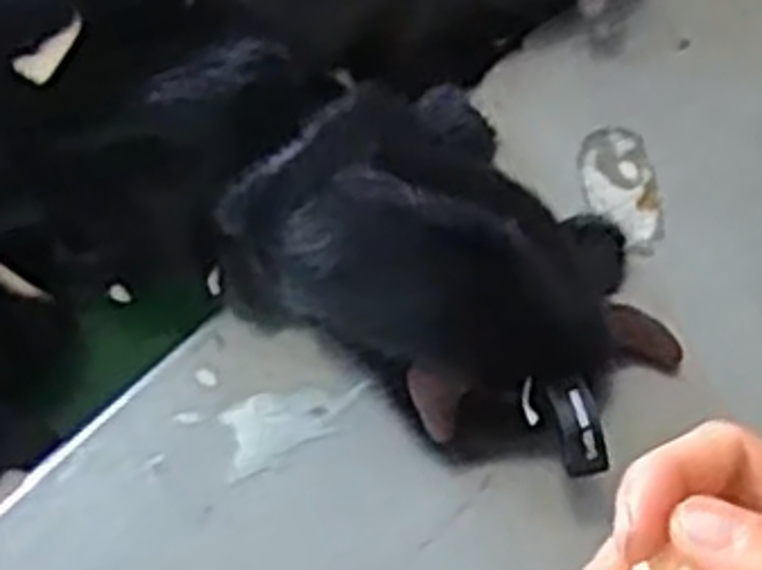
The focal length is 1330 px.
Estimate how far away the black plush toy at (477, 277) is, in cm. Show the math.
Edges: (223, 194), (607, 466)
True size ~ 13.2 cm
Size in the image = sqrt((607 - 223)**2 + (466 - 194)**2) = 471 px
Distance from the camera = focal length * true size / size in the image = 1330 * 13.2 / 471 = 37.3 cm
